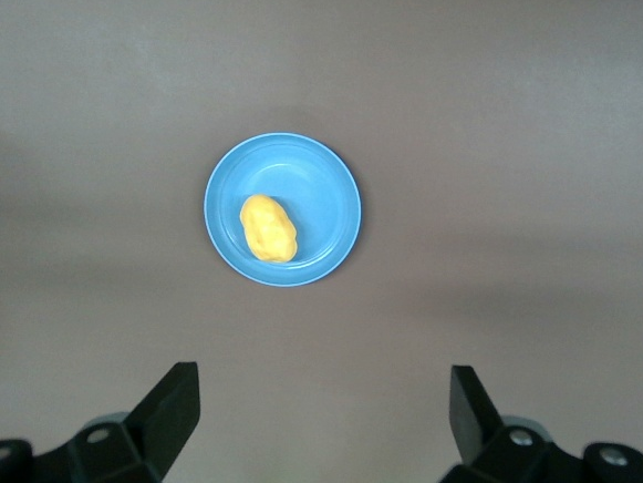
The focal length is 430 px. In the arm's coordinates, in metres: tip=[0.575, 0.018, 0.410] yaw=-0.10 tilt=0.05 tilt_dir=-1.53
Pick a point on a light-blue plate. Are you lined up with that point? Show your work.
Light-blue plate: at (283, 166)
Spot straight below the gripper: (343, 214)
Gap right in the image: about -0.076 m
Gap up in the image: about 0.062 m
Image right, in the arm's axes = (cos(yaw), sin(yaw)) = (cos(-0.10), sin(-0.10)) = (0.995, -0.100)
Image up, in the arm's axes = (-sin(yaw), cos(yaw)) = (0.100, 0.995)
Move = gap right * image right + gap up * image up = -0.076 * (0.995, -0.100) + 0.062 * (0.100, 0.995) = (-0.069, 0.069) m
Target = tip + move = (0.575, 0.018) + (-0.069, 0.069) = (0.506, 0.087) m
Distance to move = sqrt((-0.069)^2 + 0.069^2) = 0.098 m
Lined up (within 0.02 m)? 0.098 >= 0.02, so no
